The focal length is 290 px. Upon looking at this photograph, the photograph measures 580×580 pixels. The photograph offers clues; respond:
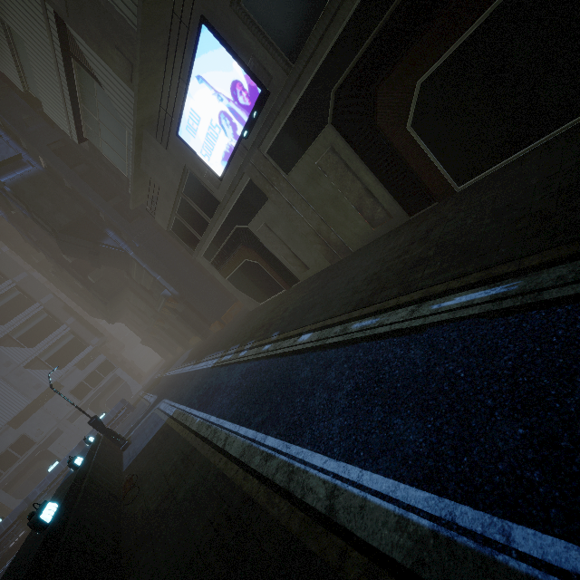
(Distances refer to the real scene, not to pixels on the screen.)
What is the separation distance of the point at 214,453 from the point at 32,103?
3475 cm

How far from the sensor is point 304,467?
4.96m

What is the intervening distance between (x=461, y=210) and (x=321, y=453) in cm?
704

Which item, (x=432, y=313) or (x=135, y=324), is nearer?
(x=432, y=313)

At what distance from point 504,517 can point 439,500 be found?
616 millimetres

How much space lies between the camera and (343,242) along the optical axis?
13.0m

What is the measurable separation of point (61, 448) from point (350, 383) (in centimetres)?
6509

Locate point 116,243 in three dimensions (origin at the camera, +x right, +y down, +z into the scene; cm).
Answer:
(-1760, -473, 2941)

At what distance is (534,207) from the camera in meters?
5.52

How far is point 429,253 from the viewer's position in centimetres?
738

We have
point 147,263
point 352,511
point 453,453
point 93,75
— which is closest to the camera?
point 453,453

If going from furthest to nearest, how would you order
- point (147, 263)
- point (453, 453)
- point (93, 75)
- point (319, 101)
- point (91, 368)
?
point (91, 368)
point (147, 263)
point (93, 75)
point (319, 101)
point (453, 453)

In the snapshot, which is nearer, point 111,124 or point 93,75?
point 93,75

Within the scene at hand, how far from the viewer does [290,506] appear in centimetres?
449

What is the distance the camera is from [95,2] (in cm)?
1177

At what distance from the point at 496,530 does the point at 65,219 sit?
1373 inches

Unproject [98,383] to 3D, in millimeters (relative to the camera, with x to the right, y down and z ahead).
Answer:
(-36372, 17799, 55031)

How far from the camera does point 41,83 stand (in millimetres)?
18078

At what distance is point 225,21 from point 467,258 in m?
10.5

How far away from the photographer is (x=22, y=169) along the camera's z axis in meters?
27.2

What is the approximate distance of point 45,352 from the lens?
5278cm

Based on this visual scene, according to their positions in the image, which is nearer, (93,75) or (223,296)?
(93,75)

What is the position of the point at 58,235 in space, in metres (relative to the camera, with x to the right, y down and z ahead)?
(-22.13, -5.24, 27.72)
